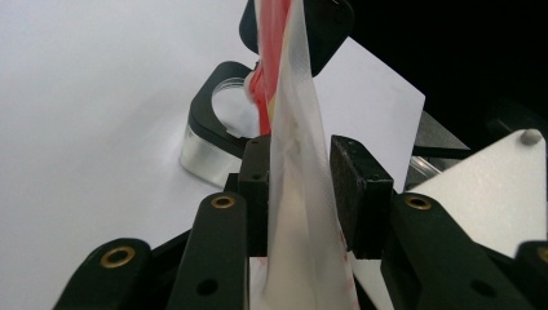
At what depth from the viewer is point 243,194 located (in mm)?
78

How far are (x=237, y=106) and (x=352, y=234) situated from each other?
255 mm

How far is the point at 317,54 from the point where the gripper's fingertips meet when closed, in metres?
0.129

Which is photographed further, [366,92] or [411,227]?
[366,92]

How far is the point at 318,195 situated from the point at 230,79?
0.538ft

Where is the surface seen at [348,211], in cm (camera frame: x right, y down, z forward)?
(2.2, 1.7, 8.4)

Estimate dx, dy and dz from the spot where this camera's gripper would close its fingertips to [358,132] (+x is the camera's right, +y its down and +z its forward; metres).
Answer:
(0.102, -0.032, 0.260)

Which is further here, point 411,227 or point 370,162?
point 370,162

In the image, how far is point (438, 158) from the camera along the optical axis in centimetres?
153.2

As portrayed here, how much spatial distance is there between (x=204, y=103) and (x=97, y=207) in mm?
119

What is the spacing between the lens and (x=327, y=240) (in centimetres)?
7.8

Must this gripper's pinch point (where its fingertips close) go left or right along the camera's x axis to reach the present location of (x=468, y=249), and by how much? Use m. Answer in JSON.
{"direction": "right", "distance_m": 0.030}

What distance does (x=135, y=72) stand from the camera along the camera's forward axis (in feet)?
0.930

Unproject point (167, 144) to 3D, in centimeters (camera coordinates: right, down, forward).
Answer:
(-10.1, -1.1, 26.4)

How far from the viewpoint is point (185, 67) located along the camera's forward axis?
0.311 m

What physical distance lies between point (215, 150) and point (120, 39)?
18.6cm

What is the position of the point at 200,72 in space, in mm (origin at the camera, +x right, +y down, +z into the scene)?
(-83, -93, 316)

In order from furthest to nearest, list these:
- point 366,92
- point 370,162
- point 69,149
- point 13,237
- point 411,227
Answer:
1. point 366,92
2. point 69,149
3. point 13,237
4. point 370,162
5. point 411,227

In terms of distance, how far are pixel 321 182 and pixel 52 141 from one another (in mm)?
243

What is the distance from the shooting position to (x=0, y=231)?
18.9 centimetres

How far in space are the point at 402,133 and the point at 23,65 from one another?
1.441ft

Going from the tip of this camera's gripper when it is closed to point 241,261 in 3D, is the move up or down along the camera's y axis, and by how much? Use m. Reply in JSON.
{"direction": "down", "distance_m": 0.019}

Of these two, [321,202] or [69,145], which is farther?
[69,145]

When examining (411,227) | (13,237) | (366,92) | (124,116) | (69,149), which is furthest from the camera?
(366,92)

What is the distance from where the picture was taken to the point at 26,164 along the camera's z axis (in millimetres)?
212

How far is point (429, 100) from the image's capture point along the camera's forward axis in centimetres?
114.9

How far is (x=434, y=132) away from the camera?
160.8 centimetres
